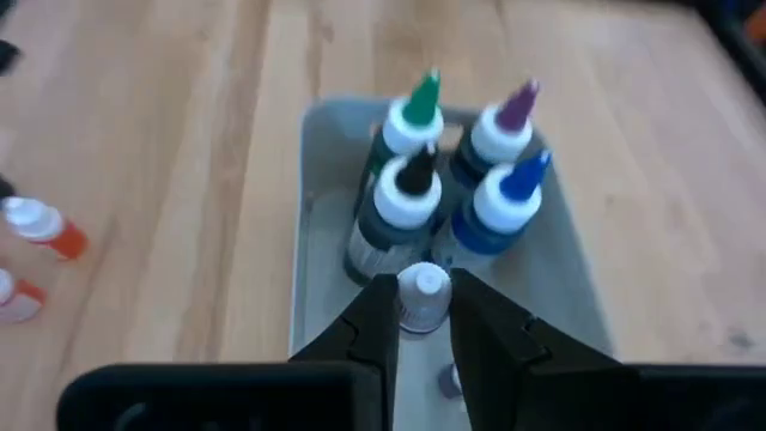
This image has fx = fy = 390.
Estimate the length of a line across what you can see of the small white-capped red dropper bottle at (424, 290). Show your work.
True size ~ 1.8 cm
Edges: (423, 262), (427, 333)
Size in the image = sqrt((427 - 423)**2 + (333 - 262)**2) = 71 px
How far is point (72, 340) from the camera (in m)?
0.197
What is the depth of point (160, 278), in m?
0.221
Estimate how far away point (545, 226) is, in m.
0.214
